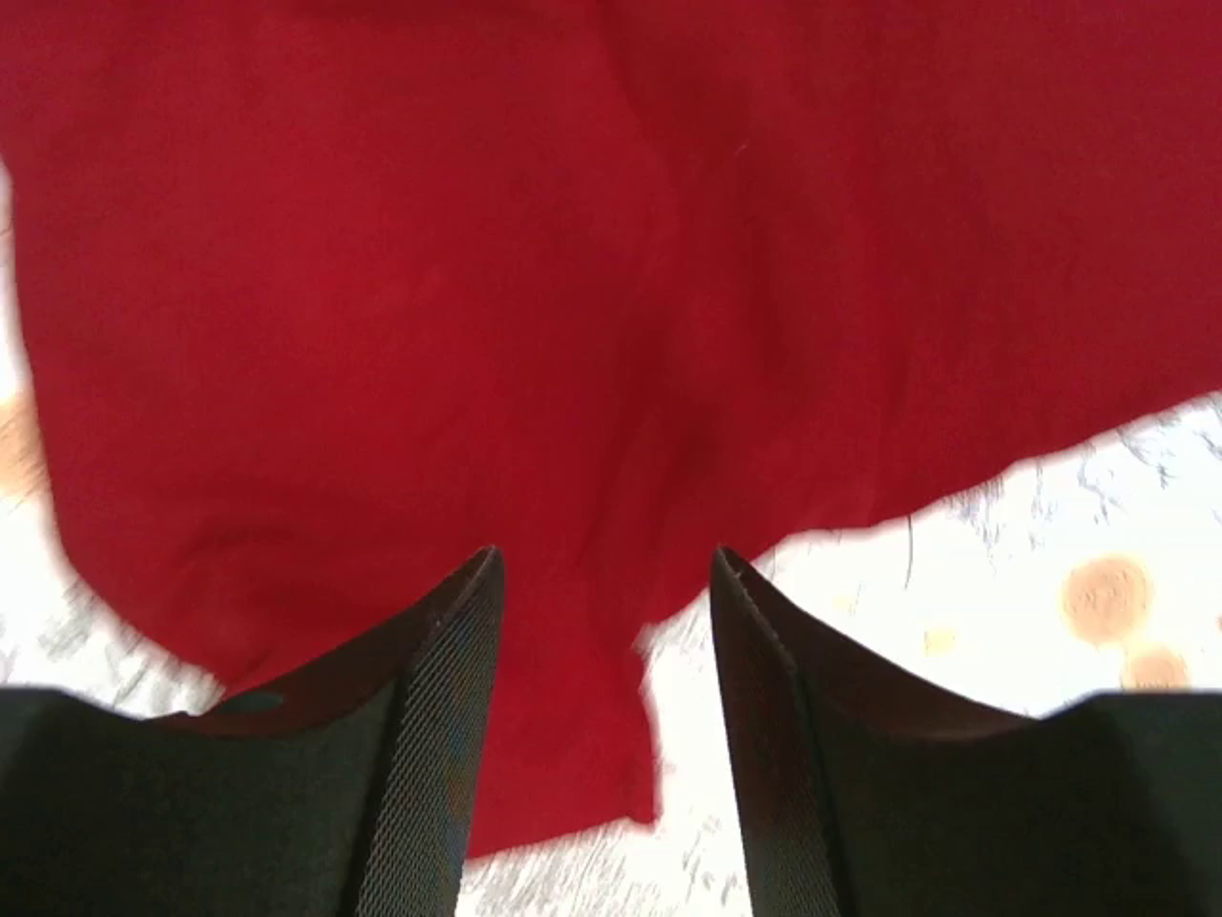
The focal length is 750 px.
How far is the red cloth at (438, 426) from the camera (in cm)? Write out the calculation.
Physical size: about 39.1 cm
Endpoints: (42, 426), (1110, 426)
Size in pixels = 1110 - 42 = 1068 px
Depth = focal length * physical size / size in pixels = 750 * 39.1 / 1068 = 27.5 cm
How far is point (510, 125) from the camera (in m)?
0.26
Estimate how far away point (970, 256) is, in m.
0.26
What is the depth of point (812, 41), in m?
0.24
